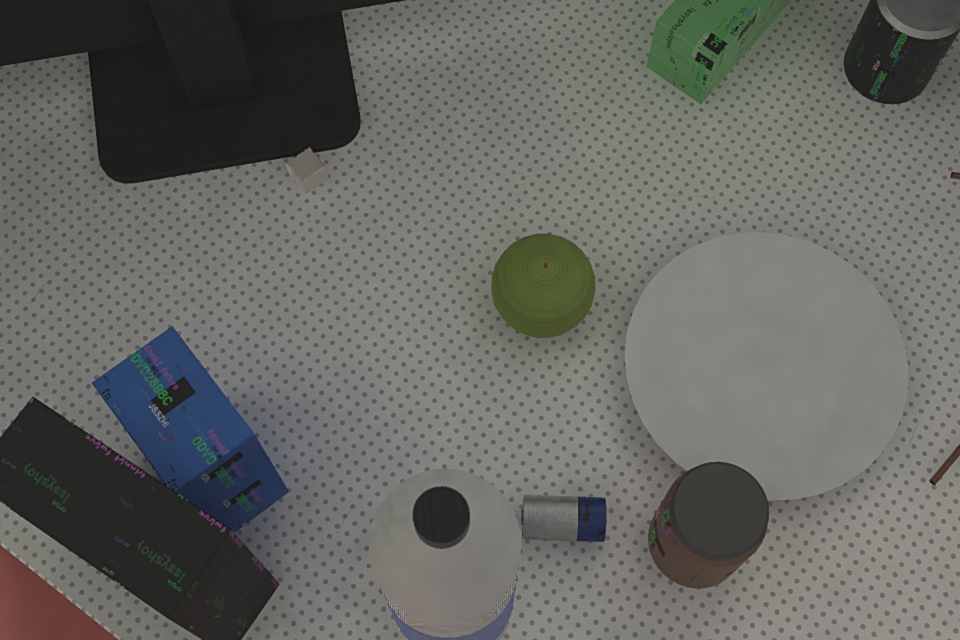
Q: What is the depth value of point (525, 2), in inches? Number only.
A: 45.7
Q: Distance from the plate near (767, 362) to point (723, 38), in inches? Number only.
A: 10.3
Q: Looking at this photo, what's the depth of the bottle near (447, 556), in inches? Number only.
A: 27.9
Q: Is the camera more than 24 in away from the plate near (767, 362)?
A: yes
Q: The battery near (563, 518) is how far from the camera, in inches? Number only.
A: 38.1
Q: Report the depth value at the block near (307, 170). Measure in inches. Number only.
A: 42.4
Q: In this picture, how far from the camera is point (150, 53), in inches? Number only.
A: 44.6
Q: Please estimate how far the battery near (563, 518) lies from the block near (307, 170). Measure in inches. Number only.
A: 13.9
